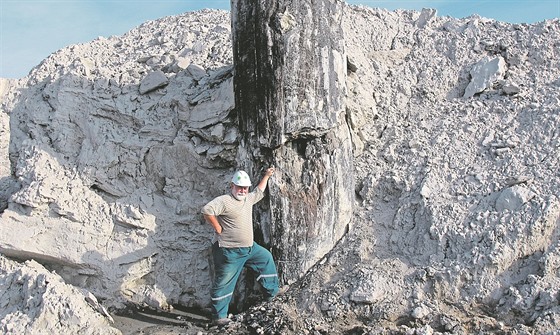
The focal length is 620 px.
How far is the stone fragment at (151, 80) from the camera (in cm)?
662.1
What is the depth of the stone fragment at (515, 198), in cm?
525.8
